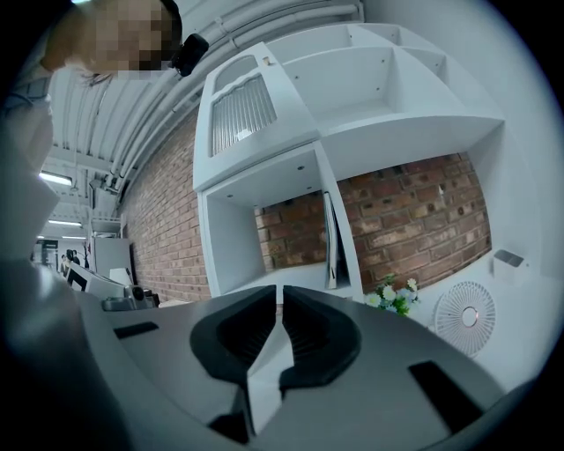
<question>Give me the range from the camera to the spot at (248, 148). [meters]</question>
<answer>0.23 m</answer>
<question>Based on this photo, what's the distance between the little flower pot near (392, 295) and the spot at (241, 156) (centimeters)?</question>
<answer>46 cm</answer>
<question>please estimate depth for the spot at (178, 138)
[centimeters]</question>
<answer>96 cm</answer>
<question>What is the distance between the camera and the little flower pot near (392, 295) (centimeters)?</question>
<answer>24 cm</answer>
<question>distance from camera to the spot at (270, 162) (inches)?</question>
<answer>9 in</answer>
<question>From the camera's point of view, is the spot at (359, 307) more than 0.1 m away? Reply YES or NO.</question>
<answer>NO</answer>
